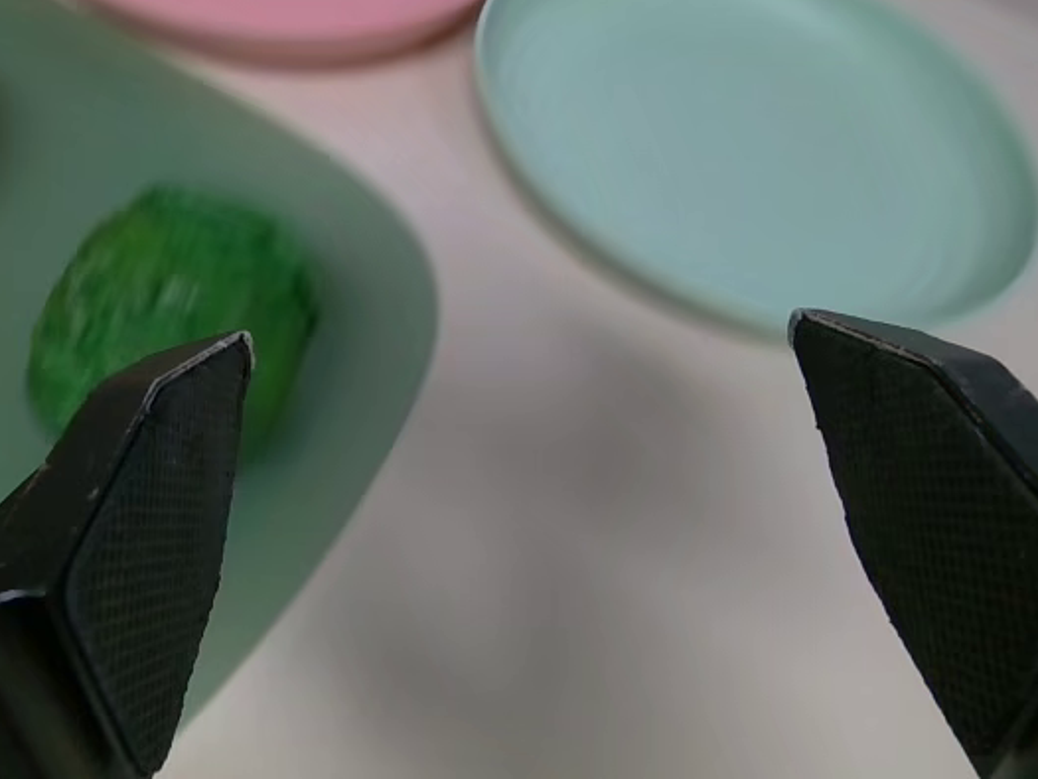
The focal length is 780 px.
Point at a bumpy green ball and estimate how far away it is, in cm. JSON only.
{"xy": [186, 267], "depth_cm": 14.9}
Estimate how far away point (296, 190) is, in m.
0.23
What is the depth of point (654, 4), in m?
0.32
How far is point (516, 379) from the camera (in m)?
0.21
